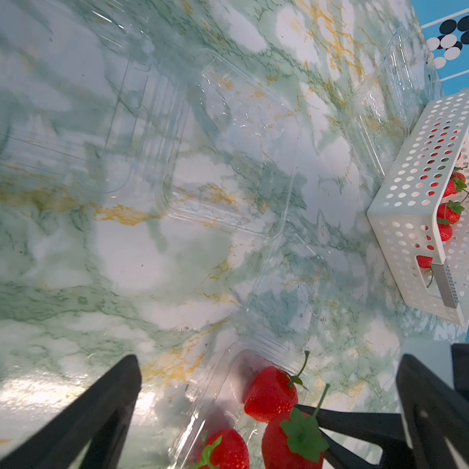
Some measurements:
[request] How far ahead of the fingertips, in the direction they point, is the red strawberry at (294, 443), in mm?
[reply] 22 mm
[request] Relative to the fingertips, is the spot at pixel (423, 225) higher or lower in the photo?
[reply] higher
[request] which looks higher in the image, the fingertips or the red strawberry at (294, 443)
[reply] the fingertips
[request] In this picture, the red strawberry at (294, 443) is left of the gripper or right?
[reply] right
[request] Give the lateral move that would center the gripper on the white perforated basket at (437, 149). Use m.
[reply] 0.230 m right
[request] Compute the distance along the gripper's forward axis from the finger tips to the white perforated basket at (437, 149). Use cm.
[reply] 28.9 cm
